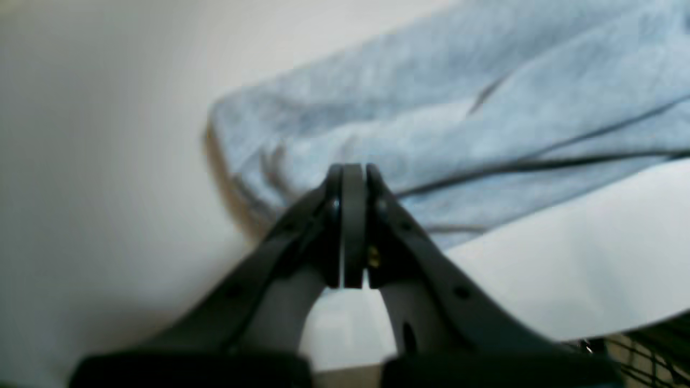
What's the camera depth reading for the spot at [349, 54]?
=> 17.7 centimeters
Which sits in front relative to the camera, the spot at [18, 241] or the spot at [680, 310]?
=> The spot at [680, 310]
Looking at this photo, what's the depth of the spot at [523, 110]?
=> 15.9 centimeters
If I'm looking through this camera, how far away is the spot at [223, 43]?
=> 21.1 centimeters
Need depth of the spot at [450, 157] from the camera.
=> 16.1 centimeters
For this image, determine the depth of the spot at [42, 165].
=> 23.6 centimeters
